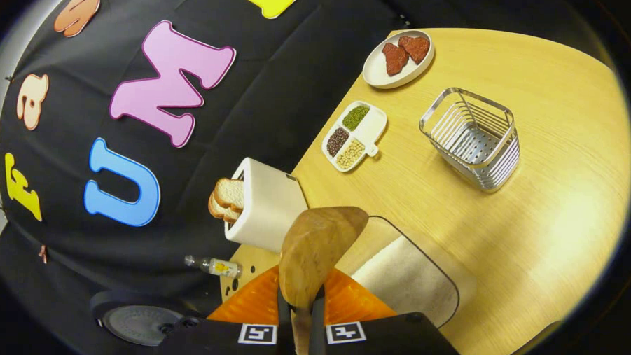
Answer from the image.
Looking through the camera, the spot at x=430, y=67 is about 0.36 m away.
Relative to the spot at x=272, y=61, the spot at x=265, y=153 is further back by 0.11 m.
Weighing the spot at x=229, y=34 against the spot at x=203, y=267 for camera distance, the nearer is the spot at x=229, y=34.
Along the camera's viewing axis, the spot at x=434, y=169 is 0.31 m out.
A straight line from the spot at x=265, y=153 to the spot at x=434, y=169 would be 0.52 m long.
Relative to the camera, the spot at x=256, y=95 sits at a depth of 0.61 m.
